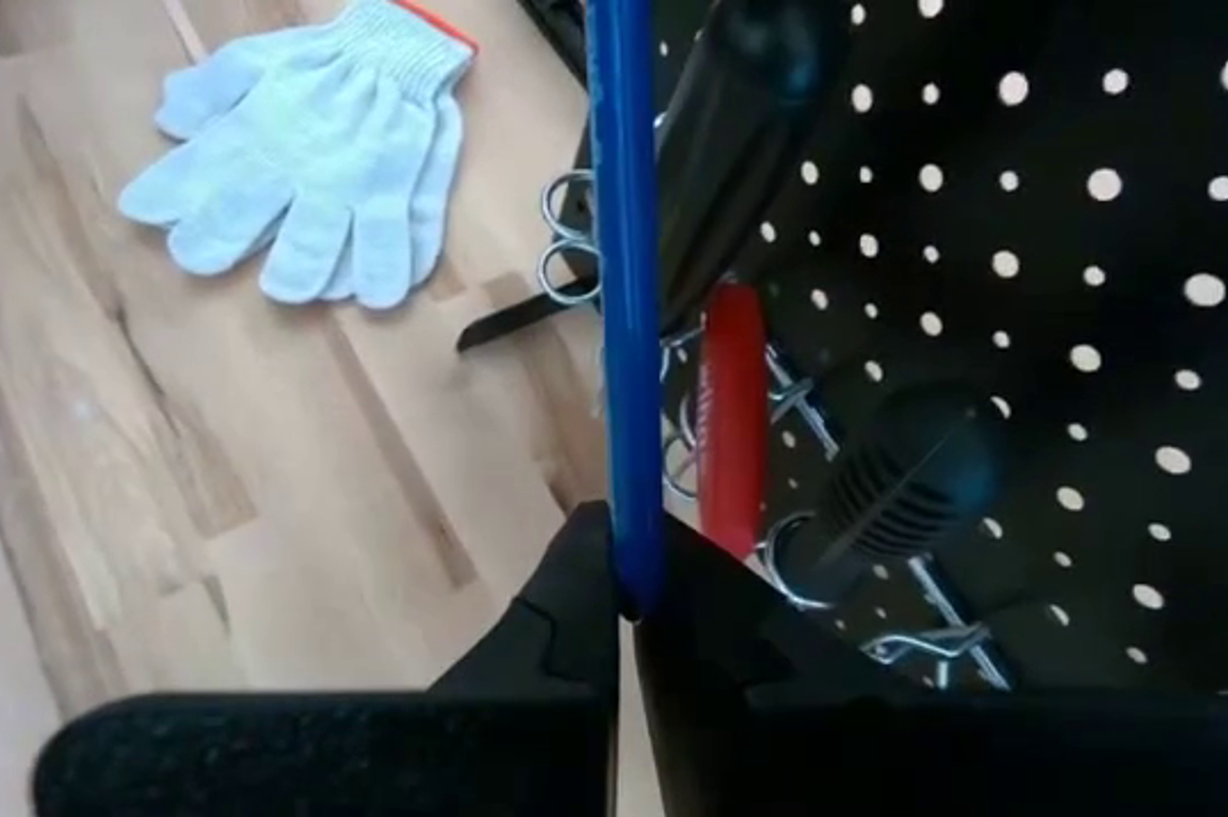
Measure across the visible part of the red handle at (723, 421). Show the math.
Real span ≈ 1.7 cm
Endpoints: (699, 421), (768, 421)
Apparent span = 768 - 699 = 69 px
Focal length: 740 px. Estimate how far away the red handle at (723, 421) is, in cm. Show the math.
Depth = focal length * real span / apparent span = 740 * 1.7 / 69 = 18.2 cm
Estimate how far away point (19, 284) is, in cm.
31.4
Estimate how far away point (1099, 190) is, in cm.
14.0
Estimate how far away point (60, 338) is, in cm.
30.8
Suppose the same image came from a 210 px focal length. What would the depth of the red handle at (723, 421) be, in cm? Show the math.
Depth = focal length * real span / apparent span = 210 * 1.7 / 69 = 5.2 cm
